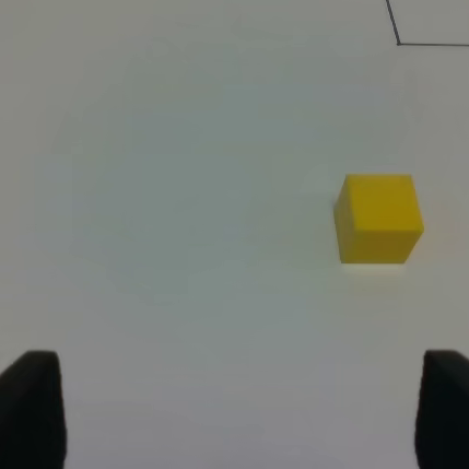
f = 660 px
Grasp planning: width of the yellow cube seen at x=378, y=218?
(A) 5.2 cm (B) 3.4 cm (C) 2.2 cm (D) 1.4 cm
(A) 5.2 cm
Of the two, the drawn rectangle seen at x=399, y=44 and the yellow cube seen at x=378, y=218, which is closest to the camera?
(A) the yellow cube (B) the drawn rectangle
(A) the yellow cube
